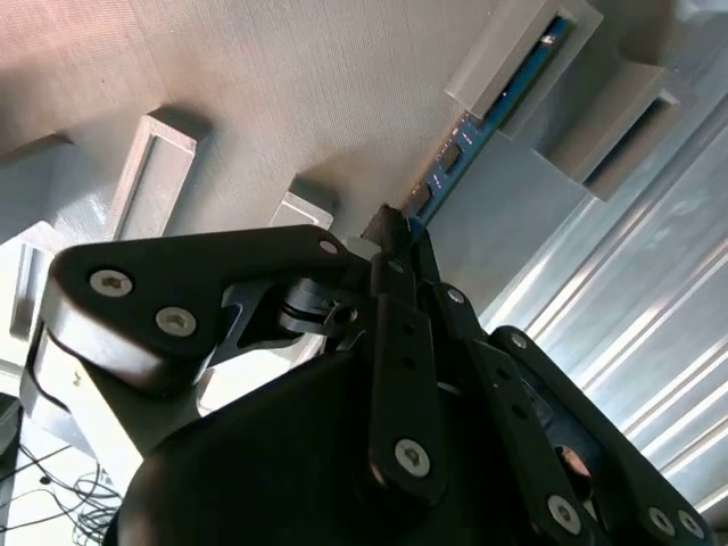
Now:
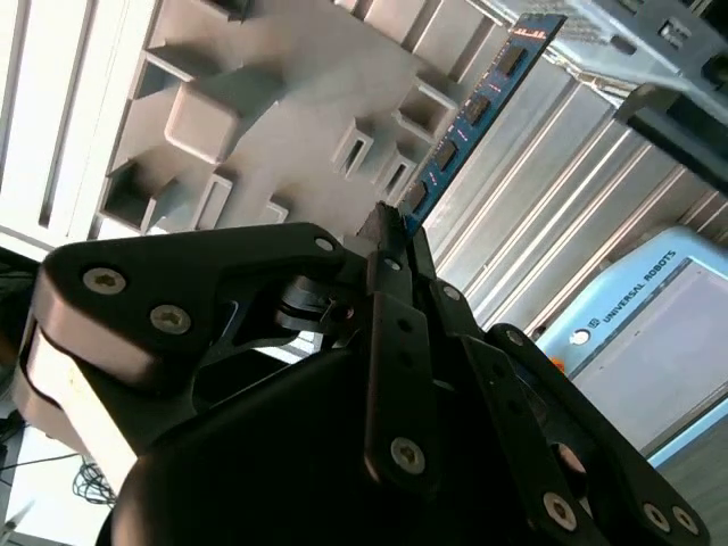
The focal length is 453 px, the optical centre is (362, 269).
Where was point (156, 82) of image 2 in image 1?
out of view
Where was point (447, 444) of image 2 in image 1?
on the gripper
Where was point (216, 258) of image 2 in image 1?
on the gripper
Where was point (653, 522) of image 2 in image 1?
on the gripper
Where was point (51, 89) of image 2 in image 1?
out of view
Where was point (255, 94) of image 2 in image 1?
out of view
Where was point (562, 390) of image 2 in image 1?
on the gripper
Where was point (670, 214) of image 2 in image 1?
out of view
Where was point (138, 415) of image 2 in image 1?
on the gripper
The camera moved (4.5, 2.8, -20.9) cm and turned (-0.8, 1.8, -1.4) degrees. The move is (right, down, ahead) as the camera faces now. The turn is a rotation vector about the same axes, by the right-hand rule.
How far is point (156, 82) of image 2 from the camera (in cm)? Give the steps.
In image 1: out of view, so can't triangulate
Estimated depth ≈ 30.6 cm
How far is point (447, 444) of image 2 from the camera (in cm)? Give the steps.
In image 1: it moves with the camera, so can't triangulate
Estimated depth ≈ 8.1 cm
